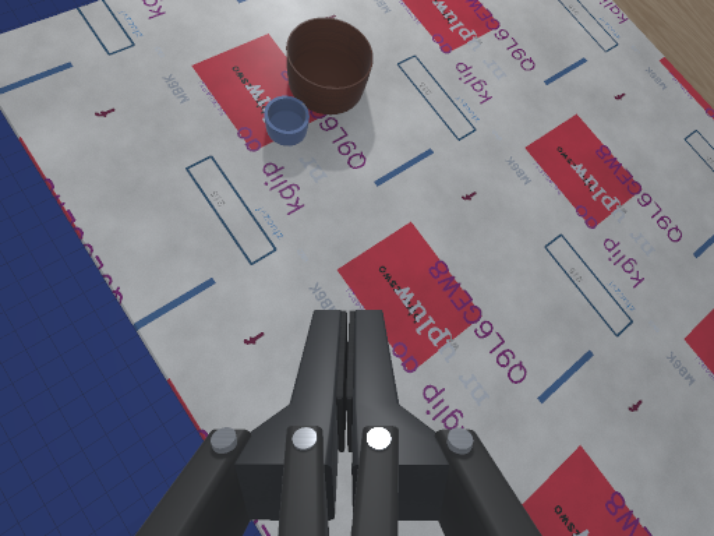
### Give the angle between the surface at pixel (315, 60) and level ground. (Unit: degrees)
0

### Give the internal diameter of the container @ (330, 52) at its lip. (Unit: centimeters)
7

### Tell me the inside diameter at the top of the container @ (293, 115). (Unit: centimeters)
3

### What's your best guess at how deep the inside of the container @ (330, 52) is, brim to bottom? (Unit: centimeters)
3

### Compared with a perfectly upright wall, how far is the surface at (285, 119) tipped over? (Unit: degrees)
89

